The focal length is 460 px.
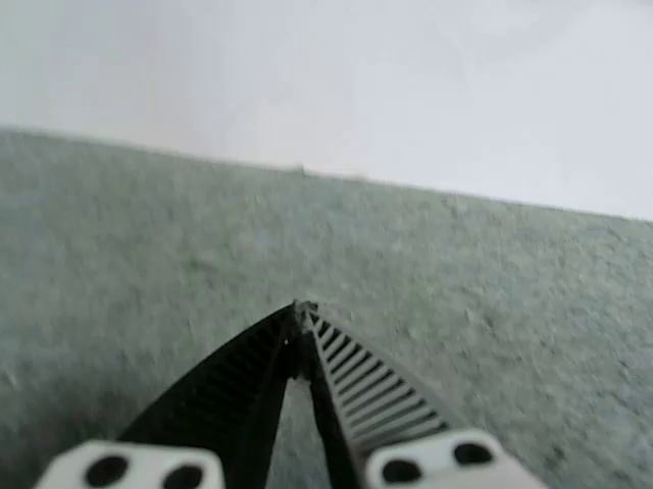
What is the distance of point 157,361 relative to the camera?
0.255 metres

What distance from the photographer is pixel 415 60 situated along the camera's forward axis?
1.325 feet

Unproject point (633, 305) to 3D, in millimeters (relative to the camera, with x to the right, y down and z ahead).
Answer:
(234, 46, 354)

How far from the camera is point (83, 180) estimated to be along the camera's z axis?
0.398 meters

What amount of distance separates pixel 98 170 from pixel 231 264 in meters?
0.179

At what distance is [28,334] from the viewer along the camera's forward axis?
0.259m

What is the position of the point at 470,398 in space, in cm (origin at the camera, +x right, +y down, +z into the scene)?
(8.1, 8.7, 26.2)

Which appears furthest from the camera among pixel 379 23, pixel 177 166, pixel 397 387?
pixel 177 166

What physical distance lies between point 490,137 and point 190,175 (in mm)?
286

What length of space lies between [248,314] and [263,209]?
129 millimetres

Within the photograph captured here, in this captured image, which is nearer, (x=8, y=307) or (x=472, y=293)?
(x=8, y=307)

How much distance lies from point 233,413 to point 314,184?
0.368m

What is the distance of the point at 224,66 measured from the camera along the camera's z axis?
412 millimetres

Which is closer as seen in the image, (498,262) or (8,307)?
(8,307)

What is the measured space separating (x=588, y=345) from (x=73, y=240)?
36.5cm

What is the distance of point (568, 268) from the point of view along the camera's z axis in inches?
15.09

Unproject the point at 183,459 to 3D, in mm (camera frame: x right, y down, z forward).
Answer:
(-22, 33, 72)

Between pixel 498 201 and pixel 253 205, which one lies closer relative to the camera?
pixel 253 205

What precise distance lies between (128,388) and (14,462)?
0.182 ft

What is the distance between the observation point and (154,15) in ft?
1.283

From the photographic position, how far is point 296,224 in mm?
386

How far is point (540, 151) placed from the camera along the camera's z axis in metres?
0.447

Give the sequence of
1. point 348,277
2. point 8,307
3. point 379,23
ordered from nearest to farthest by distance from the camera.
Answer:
1. point 8,307
2. point 348,277
3. point 379,23
